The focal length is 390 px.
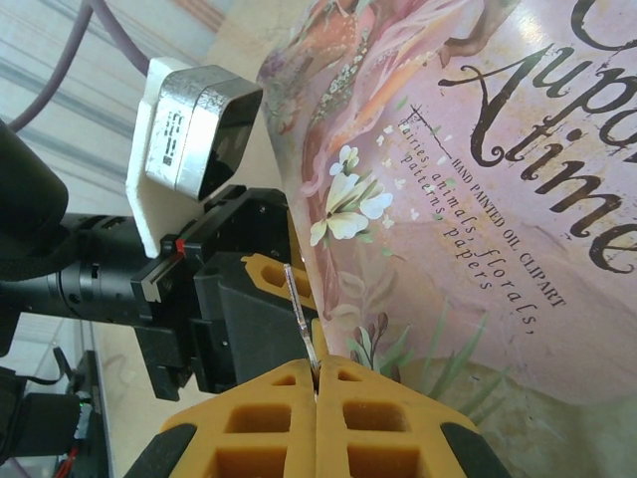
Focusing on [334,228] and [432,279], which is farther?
[334,228]

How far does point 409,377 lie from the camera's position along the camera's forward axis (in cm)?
9.0

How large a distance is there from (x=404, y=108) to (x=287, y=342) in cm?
8.5

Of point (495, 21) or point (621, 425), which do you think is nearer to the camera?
point (621, 425)

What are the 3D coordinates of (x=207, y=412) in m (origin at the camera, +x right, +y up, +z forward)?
(-0.019, -0.031, 0.068)

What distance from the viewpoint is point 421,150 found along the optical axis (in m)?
0.11

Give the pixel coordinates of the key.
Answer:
(295, 298)

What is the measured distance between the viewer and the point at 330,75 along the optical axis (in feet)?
0.53

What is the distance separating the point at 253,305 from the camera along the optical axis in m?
0.13

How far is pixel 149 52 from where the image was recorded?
2.009 feet

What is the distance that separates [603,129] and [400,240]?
1.99 inches

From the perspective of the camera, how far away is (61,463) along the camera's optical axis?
1.386 ft

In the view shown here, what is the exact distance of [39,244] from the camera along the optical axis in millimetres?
165

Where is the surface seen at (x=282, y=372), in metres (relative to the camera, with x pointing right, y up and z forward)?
(-0.007, -0.029, 0.083)

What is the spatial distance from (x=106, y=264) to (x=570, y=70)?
18.2cm

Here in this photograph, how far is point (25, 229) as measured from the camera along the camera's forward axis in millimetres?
156

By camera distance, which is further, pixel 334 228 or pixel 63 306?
pixel 63 306

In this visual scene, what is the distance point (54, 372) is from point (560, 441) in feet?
2.38

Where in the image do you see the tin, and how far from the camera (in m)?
[478,199], 0.096 m
